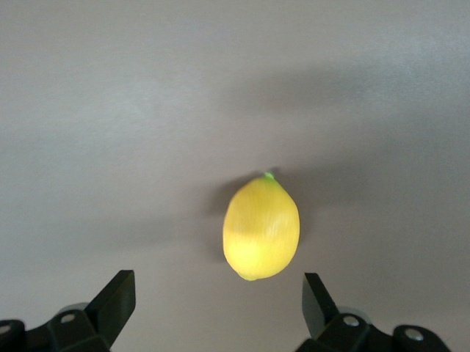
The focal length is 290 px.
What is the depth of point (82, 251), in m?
0.290
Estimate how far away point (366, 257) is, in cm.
28.7
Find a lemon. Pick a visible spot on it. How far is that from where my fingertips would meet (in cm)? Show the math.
Where the fingertips would meet: pixel (219, 286), depth ≈ 16.4 cm
Lemon: pixel (261, 228), depth ≈ 21.4 cm
Forward = object depth - fingertip depth = 21.4 - 16.4 = 5.0 cm
Right of the fingertips ≈ 2.8 cm
Down from the fingertips ≈ -2.5 cm
Straight-line distance = √(forward² + right² + down²) = √(5.0² + 2.8² + (-2.5)²) = 6.3 cm
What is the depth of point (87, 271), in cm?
29.6
